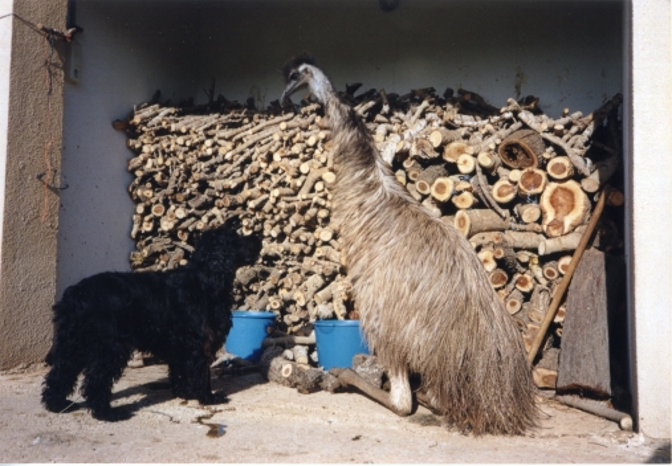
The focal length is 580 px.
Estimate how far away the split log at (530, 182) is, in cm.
470.3
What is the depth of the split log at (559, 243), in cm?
452.7
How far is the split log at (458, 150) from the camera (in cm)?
494.1
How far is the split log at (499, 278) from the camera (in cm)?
464.8
